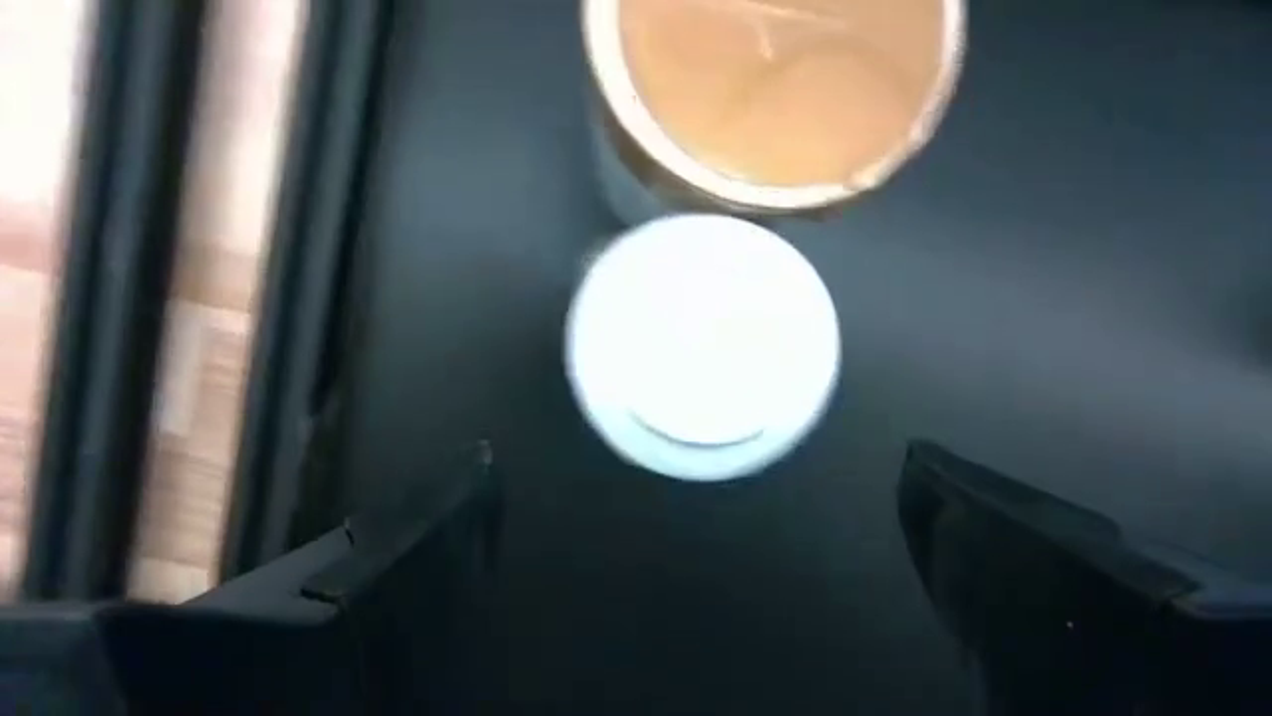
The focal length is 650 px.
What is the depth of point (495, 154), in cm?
21.4
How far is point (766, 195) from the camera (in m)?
0.103
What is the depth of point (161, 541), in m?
0.221
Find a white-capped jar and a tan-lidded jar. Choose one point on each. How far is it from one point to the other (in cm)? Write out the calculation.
White-capped jar: at (700, 347), depth ≈ 10.8 cm
Tan-lidded jar: at (776, 90), depth ≈ 10.3 cm
Difference across the image ≈ 4.3 cm
Depth difference = 10.8 − 10.3 = 0.5 cm
Total distance = √(difference across the image² + depth difference²) = √(4.3² + 0.5²) = 4.3 cm
